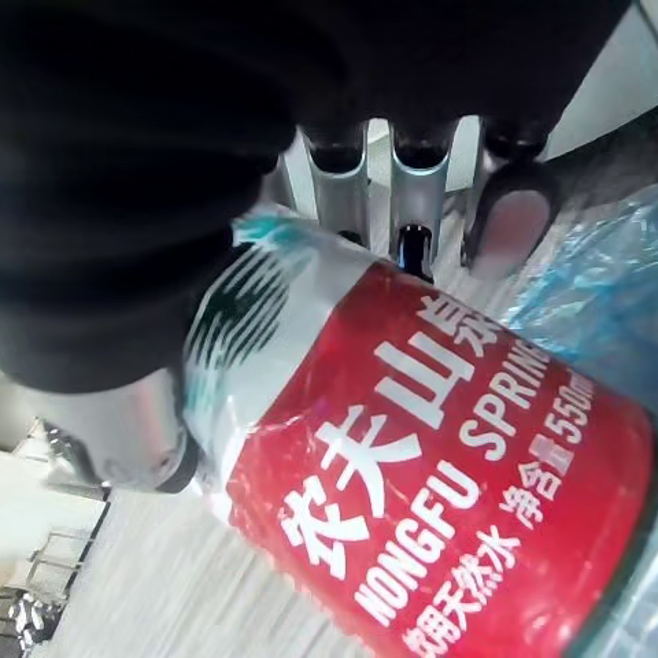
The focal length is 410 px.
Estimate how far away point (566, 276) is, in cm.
24.2
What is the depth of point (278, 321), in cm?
7.5
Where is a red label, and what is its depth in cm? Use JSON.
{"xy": [446, 468], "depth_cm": 6.5}
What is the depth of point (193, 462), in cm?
8.7
